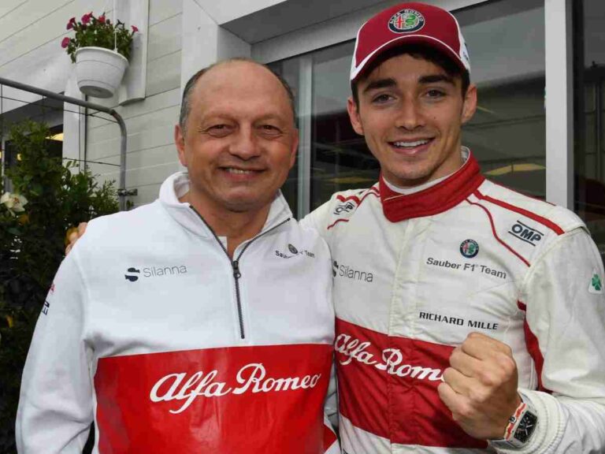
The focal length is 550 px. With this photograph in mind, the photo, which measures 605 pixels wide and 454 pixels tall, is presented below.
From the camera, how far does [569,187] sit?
193 centimetres

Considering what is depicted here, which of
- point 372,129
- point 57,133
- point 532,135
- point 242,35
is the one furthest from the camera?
point 57,133

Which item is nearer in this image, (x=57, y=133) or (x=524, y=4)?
(x=524, y=4)

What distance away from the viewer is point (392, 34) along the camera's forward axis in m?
1.31

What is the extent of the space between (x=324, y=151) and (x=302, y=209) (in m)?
0.33

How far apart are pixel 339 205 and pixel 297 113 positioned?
1506 mm

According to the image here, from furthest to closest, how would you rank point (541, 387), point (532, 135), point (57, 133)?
point (57, 133), point (532, 135), point (541, 387)

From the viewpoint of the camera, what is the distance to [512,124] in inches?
86.7

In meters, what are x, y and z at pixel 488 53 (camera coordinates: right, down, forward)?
(0.77, -0.72, 2.31)

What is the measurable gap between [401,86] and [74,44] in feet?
9.61

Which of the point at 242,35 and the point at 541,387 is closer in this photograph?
the point at 541,387

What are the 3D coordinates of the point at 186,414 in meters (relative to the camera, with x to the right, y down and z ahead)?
(-0.24, 0.38, 1.12)

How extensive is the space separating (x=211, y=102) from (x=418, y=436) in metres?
0.87

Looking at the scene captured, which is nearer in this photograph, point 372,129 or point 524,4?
point 372,129

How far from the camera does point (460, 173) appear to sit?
4.29 feet

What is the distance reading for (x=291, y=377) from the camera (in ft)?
4.03

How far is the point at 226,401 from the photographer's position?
1.14 meters

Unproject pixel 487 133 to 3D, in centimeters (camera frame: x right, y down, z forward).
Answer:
(75, -38, 227)

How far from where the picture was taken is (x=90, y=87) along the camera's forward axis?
10.8ft

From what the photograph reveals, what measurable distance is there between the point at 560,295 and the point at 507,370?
25 cm

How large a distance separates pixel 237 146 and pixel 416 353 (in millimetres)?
607

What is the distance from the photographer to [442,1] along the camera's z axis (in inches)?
94.1

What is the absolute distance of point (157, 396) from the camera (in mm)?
1138
